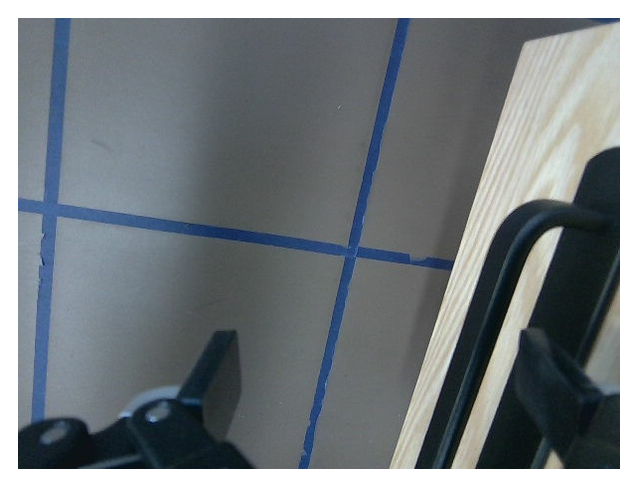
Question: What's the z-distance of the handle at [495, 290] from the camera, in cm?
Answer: 14.4

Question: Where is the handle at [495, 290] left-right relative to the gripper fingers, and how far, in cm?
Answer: right by 3.6

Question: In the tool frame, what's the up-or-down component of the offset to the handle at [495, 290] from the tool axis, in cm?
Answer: up by 2.2

